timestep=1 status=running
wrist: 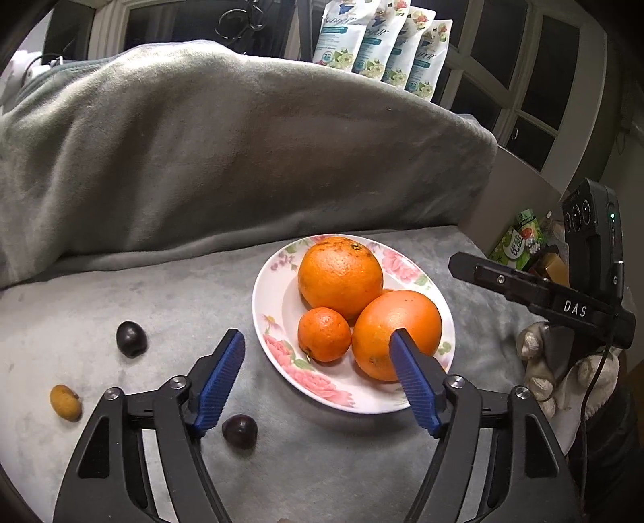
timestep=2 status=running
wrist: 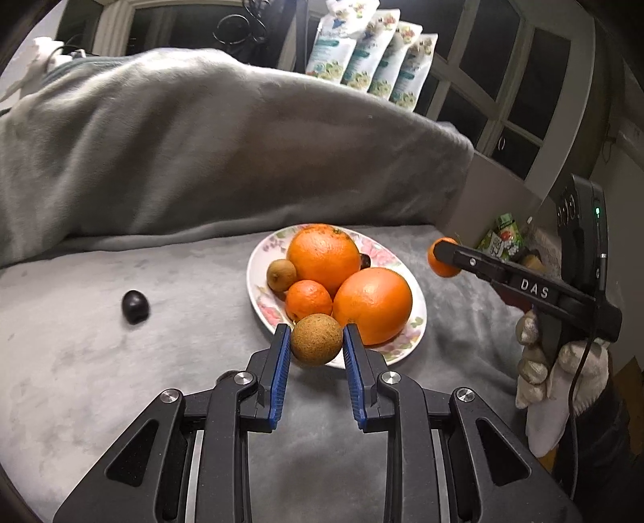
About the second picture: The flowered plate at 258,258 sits twenty-three centimetres from the camera.
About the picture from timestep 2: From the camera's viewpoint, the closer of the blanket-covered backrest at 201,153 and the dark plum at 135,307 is the dark plum.
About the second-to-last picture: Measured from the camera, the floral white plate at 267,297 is nineteen centimetres away.
